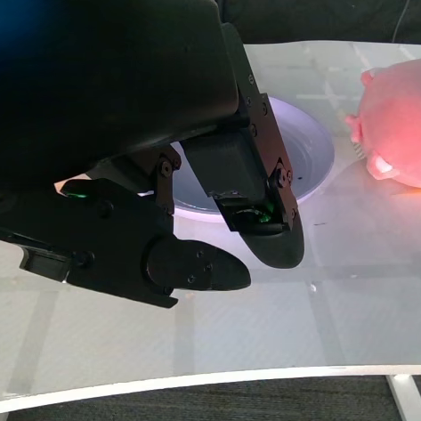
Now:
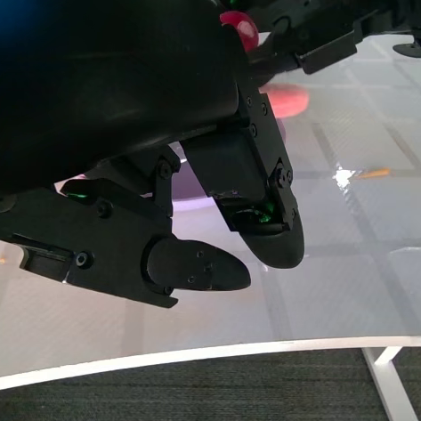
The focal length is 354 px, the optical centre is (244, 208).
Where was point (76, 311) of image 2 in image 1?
[127, 326]
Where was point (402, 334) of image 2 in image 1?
out of view
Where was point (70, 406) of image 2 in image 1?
[88, 406]
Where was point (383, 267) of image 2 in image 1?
out of view
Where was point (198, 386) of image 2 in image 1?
[215, 393]
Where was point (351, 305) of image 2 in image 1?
[403, 331]
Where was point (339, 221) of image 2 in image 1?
[385, 240]
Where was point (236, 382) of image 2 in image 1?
[253, 390]
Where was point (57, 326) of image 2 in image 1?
[108, 341]
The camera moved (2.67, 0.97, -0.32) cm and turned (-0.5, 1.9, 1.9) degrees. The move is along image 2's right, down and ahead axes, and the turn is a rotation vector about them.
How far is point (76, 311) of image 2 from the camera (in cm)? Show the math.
Same point in image 1: (127, 326)
Lens distortion: small
With the camera's turn undone = (127, 326) rotated by (0.5, -1.9, -1.9) degrees = (118, 328)
Disparity in x = 118 − 76 = 42 px
Pixels from centre = 118 − 244 = -126 px
Depth = (focal length × move right − pixels from centre × move ahead) / disparity = (354 × 2.67 − (-126) × (-0.32)) / 42 = (945.18 − 40.32) / 42 = 904.86 / 42 = 21.5 cm
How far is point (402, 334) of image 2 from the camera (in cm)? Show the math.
Same point in image 1: out of view, so can't triangulate
Depth by eye ≈ 22.5 cm
